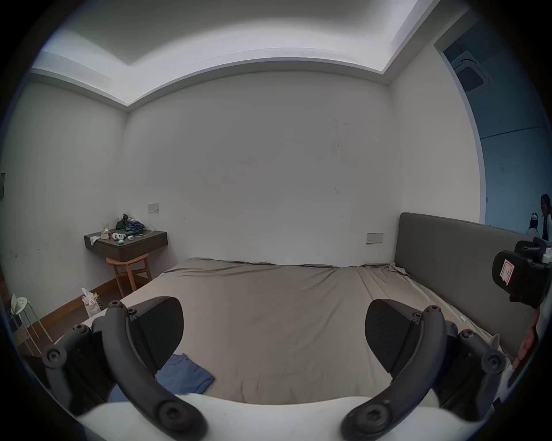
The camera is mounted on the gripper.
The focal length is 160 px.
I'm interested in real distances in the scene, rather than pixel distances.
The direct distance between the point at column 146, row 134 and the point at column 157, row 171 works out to 0.57 m.
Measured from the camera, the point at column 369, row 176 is 1.24 m away.
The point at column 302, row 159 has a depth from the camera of 1.27 m.
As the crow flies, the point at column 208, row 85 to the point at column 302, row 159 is 1.31 m.
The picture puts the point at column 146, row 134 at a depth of 1.34 m.
